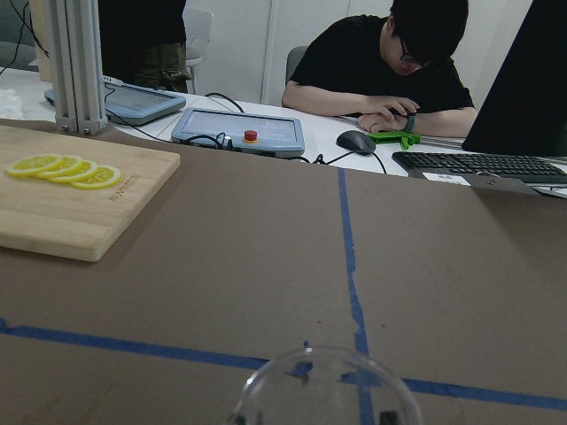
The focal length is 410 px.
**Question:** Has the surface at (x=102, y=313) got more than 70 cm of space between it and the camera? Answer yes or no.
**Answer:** no

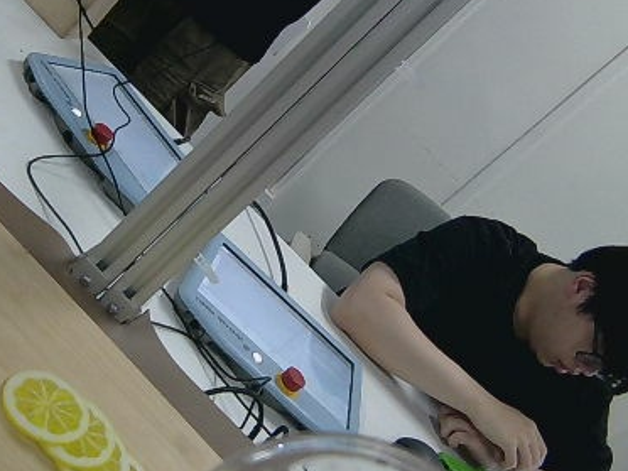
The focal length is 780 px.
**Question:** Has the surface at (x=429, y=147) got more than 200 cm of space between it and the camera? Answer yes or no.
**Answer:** yes

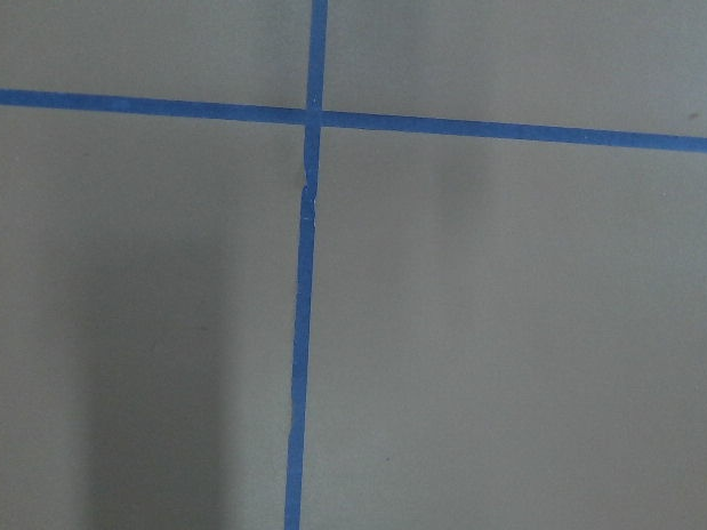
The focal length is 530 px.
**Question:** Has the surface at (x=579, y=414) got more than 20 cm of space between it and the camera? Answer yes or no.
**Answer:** yes

